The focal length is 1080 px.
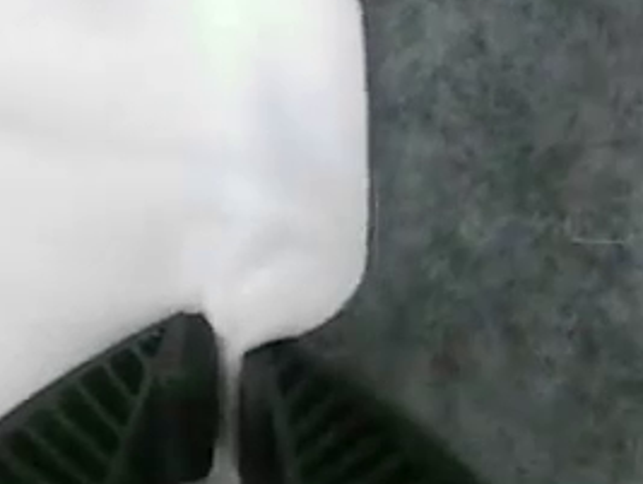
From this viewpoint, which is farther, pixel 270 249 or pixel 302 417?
pixel 270 249

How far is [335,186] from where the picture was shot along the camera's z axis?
0.479 ft

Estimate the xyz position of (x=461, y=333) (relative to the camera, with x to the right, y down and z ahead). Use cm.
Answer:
(2.0, 1.3, 15.8)

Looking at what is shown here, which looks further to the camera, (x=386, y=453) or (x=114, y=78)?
(x=114, y=78)

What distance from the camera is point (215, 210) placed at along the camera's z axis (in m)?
0.14

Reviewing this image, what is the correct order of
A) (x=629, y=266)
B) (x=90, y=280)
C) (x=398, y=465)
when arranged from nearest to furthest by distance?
(x=398, y=465)
(x=90, y=280)
(x=629, y=266)

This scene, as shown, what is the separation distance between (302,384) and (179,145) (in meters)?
0.04

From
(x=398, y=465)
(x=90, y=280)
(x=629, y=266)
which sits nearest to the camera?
(x=398, y=465)

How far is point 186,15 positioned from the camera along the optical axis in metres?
0.15

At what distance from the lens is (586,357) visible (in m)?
0.16

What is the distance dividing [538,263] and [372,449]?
60 mm

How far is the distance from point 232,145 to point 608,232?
2.31 inches

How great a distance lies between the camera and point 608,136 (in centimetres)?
16.6

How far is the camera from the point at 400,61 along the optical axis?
16.6cm

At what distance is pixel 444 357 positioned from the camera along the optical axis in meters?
0.16

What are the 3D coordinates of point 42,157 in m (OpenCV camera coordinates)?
(-0.037, -0.011, 0.141)

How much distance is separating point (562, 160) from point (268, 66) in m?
0.05

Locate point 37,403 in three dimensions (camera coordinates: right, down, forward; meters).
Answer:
(-0.030, 0.017, 0.114)

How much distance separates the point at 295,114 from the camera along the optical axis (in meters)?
0.15

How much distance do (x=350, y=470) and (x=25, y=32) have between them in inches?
2.85

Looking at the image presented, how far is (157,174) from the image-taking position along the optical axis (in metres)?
0.14

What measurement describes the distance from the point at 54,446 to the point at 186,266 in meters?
0.04

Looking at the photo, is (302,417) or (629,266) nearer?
(302,417)
